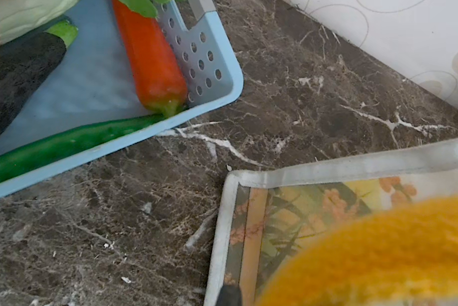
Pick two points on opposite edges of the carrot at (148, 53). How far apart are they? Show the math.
Actual size ≈ 3.3 cm
Endpoints: (129, 59), (170, 48)
Apparent size = sqrt((170 - 129)^2 + (59 - 48)^2) = 42 px
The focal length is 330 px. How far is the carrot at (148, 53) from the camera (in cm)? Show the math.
Distance = focal length * actual size / apparent size = 330 * 3.3 / 42 = 25.9 cm
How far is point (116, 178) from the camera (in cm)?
26.2
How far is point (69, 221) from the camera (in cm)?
23.8
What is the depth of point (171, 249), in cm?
27.0
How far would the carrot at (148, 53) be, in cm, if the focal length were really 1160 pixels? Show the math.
Distance = focal length * actual size / apparent size = 1160 * 3.3 / 42 = 91.1 cm
